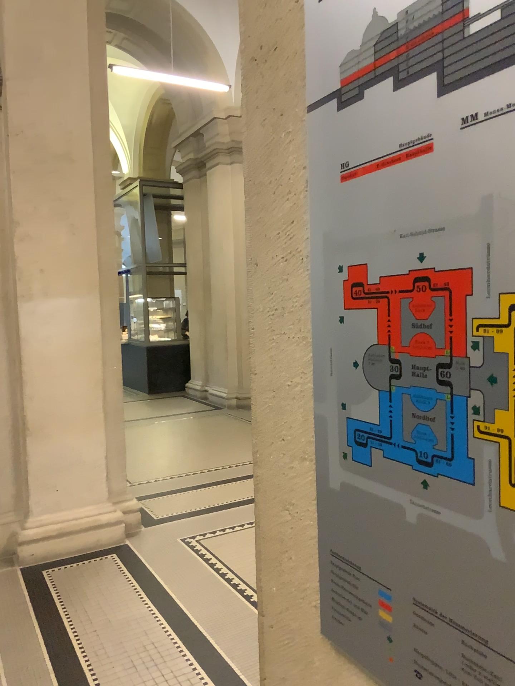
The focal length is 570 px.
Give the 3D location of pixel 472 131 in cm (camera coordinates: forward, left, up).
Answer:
(53, -20, 19)

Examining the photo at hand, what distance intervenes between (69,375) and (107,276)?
786 mm

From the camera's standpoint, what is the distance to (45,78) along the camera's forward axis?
3789 millimetres

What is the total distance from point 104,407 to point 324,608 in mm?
3576

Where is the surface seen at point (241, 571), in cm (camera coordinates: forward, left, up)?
(357, 9, -147)

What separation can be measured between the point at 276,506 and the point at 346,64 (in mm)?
651

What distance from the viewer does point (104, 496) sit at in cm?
408

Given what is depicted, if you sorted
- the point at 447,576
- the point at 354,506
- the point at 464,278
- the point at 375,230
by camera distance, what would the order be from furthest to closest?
1. the point at 354,506
2. the point at 375,230
3. the point at 447,576
4. the point at 464,278

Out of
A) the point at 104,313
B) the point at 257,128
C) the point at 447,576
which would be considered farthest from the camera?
the point at 104,313

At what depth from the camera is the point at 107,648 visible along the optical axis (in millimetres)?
2762

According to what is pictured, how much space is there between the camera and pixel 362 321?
690mm

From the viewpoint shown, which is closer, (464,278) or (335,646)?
(464,278)

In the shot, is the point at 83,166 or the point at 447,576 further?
the point at 83,166

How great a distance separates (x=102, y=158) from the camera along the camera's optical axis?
406 centimetres

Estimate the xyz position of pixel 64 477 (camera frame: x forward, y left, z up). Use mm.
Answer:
(3932, 1321, -975)

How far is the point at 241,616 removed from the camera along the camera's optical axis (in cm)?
302

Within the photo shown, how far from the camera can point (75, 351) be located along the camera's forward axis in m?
3.97

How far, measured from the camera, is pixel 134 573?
3.51 m

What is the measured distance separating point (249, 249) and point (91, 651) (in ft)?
8.46

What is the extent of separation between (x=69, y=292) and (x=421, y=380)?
3633mm

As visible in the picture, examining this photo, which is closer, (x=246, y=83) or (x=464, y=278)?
(x=464, y=278)

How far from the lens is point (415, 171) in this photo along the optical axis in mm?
602

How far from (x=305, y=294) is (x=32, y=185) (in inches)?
136
